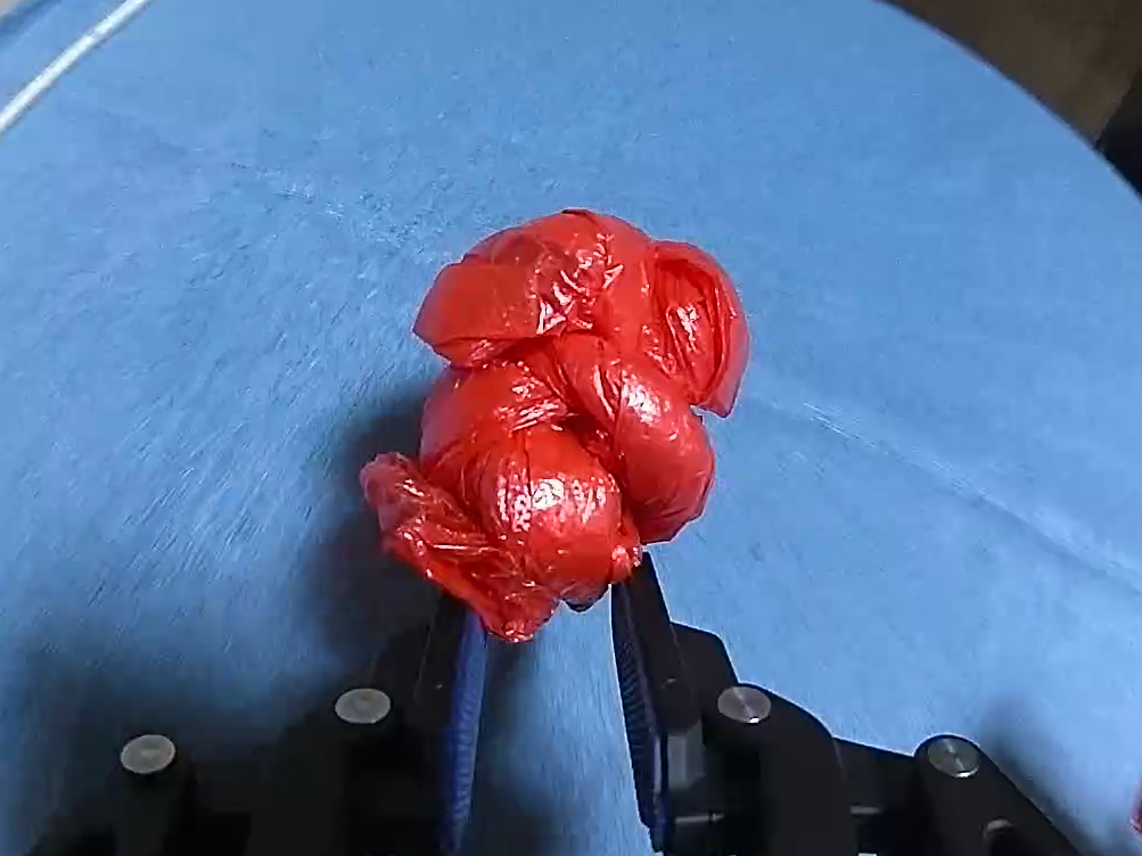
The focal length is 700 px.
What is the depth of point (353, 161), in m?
0.27
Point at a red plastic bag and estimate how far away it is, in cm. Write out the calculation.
Location: (583, 336)
Opposite edges: (485, 622), (627, 224)
Size in the image = sqrt((627 - 485)**2 + (622 - 224)**2) = 423 px
Physical size ~ 6.6 cm
Depth = focal length * physical size / size in the image = 700 * 6.6 / 423 = 10.9 cm
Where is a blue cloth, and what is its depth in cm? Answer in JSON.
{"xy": [1007, 475], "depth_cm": 21.6}
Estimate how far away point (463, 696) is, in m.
0.08
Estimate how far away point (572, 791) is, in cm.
14.4
